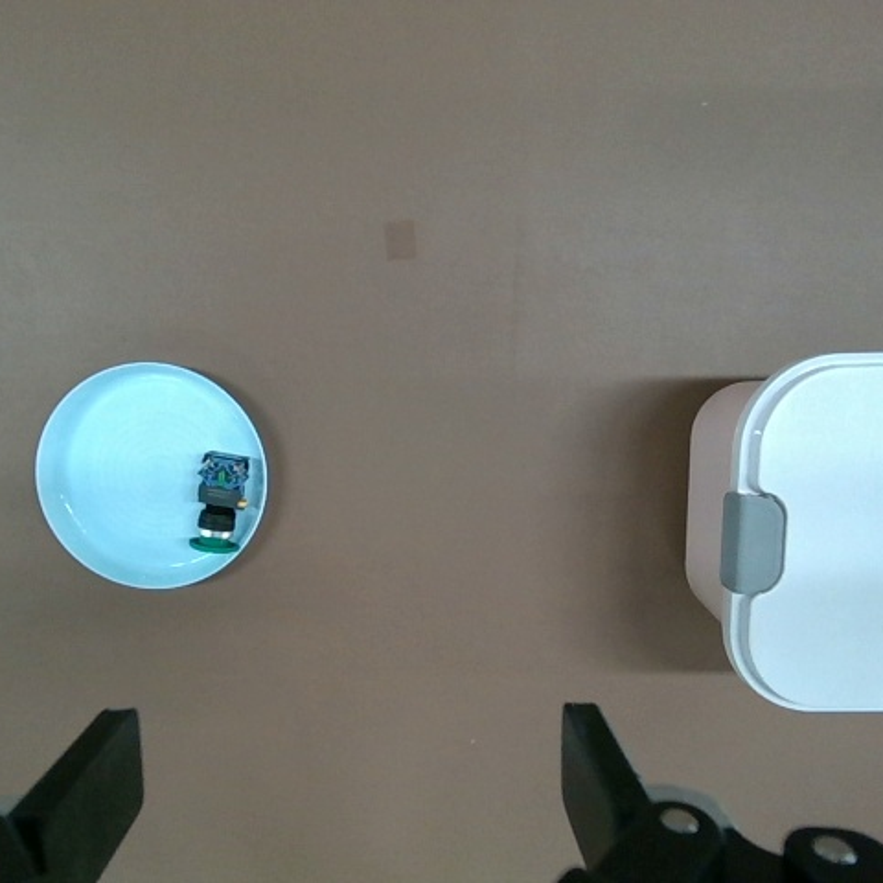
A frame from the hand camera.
How far does the white box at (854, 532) sit to either side of the jaws? -> 11.6 in right
What side-to-side motion aligns the claw with the green cap? -> 5.1 in left
Would a 8 in advance of the TCP along its approach vector fall short of the green cap? (yes/no) -> yes
